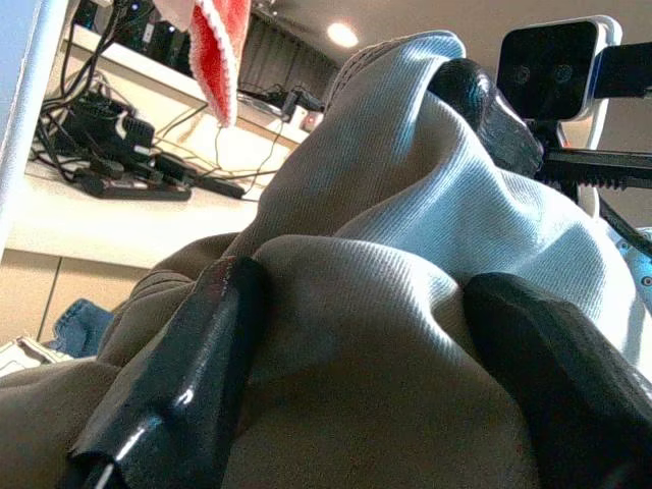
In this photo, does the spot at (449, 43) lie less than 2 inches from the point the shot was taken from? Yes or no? no
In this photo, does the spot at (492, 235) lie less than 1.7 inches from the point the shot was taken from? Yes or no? no
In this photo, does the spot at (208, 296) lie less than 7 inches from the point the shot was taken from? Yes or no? yes
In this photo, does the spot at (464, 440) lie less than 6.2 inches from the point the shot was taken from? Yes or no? yes
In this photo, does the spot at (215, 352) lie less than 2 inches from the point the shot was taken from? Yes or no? no
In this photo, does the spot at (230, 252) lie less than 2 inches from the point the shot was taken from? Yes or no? no
